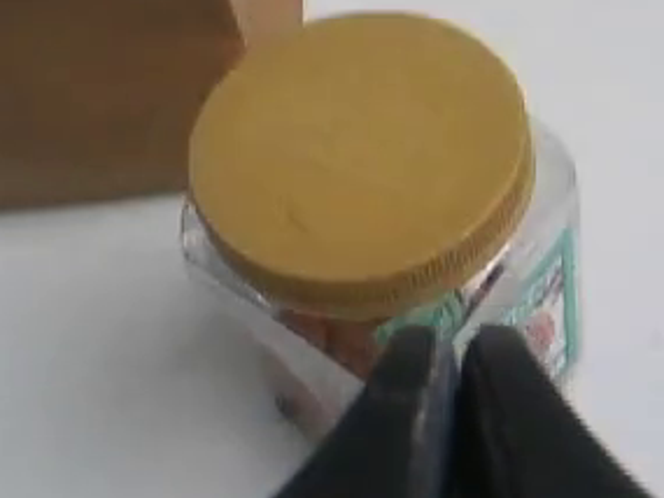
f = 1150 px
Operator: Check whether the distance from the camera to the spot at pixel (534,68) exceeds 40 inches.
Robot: Nope
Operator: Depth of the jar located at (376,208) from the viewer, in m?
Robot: About 0.295 meters
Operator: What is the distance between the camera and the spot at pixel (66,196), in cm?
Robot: About 51.1 centimeters
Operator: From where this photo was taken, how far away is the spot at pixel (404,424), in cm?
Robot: About 9.4 centimeters
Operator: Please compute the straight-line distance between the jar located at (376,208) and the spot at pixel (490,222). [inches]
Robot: About 1.2 inches
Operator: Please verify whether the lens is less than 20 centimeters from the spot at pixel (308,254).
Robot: Nope
